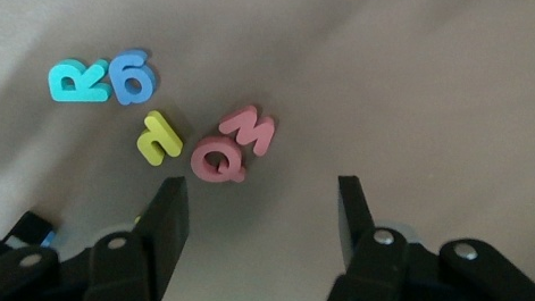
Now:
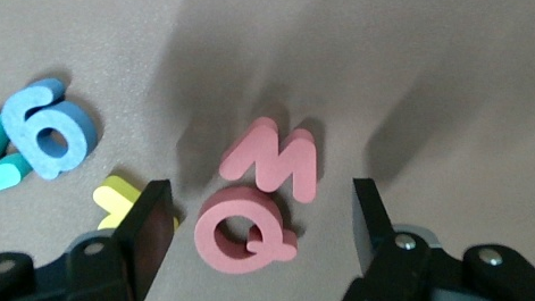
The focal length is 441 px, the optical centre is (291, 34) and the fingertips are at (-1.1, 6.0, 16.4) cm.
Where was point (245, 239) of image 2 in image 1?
[217, 164]
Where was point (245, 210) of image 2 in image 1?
[225, 150]
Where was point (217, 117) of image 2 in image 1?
[221, 90]
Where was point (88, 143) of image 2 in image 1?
[153, 92]
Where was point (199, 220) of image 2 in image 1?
[196, 149]
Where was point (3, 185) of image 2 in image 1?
[96, 99]
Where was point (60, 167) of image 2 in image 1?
[132, 100]
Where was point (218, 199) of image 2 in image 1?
[211, 140]
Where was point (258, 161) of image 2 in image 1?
[241, 128]
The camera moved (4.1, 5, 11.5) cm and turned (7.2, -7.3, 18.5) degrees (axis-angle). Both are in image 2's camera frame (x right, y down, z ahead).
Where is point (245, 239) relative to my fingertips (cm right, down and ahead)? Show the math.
Same point in image 1: (217, 164)
Lens distortion: small
Without the rotation = (217, 164) rotated by (-7.2, 7.3, -18.5) degrees = (327, 234)
Disparity in x = 327 - 245 = 82 px
Pixels from centre = 327 - 291 = 36 px
Depth = (focal length · move right - pixels from centre · move ahead) / disparity = (441 · 4.1 - 36 · 11.5) / 82 = (1808.1 - 414) / 82 = 1394.1 / 82 = 17.0 cm
Right of the camera = (x - centre x) · depth / focal length = (245 - 291) · 17.0 / 441 = -1.8 cm
Down from the camera = (y - centre y) · depth / focal length = (239 - 34) · 17.0 / 441 = 7.9 cm
From the fingertips = (right, down, depth) - fingertips = (-1.8, 7.9, 17.0) - (-1.1, 6.0, 16.4) = (-0.7, 1.9, 0.6) cm
Between the fingers? no
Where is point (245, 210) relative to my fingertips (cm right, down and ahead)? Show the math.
Same point in image 1: (225, 150)
Lens distortion: small
Without the rotation = (225, 150) rotated by (-7.2, 7.3, -18.5) degrees = (330, 217)
Disparity in x = 330 - 245 = 85 px
Pixels from centre = 330 - 291 = 39 px
Depth = (focal length · move right - pixels from centre · move ahead) / disparity = (441 · 4.1 - 39 · 11.5) / 85 = (1808.1 - 448.5) / 85 = 1359.6 / 85 = 16.0 cm
Right of the camera = (x - centre x) · depth / focal length = (245 - 291) · 16.0 / 441 = -1.7 cm
Down from the camera = (y - centre y) · depth / focal length = (210 - 34) · 16.0 / 441 = 6.4 cm
From the fingertips = (right, down, depth) - fingertips = (-1.7, 6.4, 16.0) - (-1.1, 6.0, 16.4) = (-0.6, 0.4, -0.4) cm
Between the fingers? yes
